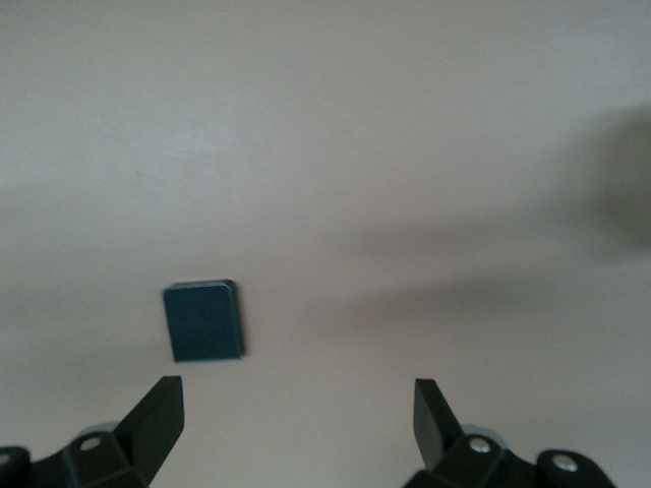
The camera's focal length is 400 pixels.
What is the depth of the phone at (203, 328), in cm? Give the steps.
True size ≈ 8.4 cm
Endpoints: (198, 282), (208, 360)
Apparent size = √((208 − 198)² + (360 − 282)²) = 79 px
Depth = focal length × true size / apparent size = 400 × 8.4 / 79 = 42.5 cm
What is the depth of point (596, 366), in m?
0.403
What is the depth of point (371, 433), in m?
0.429
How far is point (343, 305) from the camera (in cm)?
40.5
